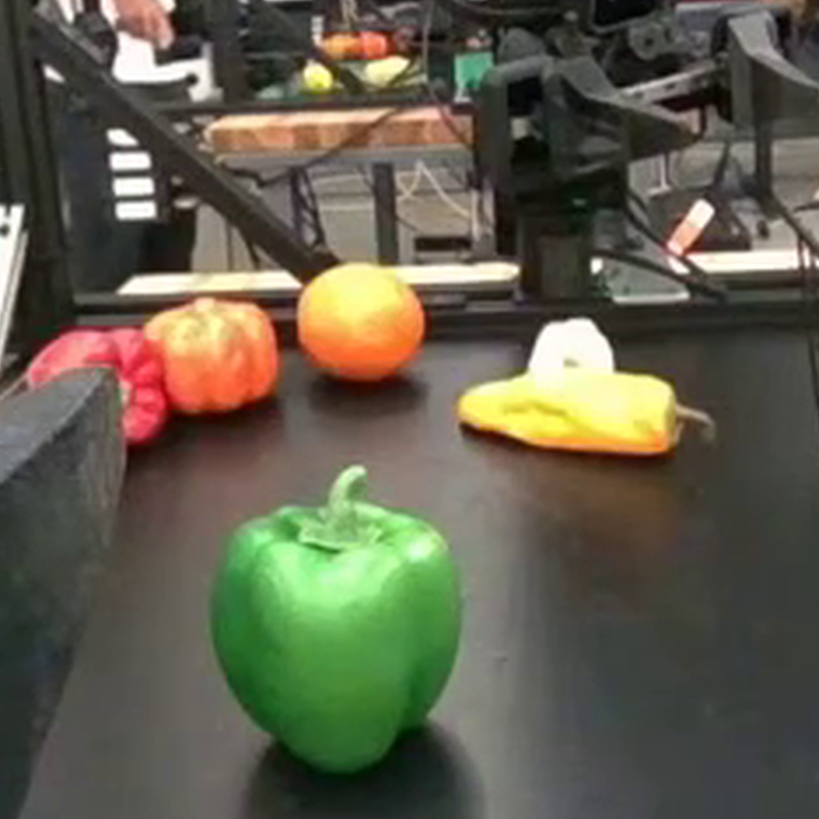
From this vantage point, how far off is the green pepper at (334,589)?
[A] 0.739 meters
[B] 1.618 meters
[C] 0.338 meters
[C] 0.338 meters
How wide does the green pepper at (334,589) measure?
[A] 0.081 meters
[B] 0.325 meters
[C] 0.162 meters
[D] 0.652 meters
[A] 0.081 meters
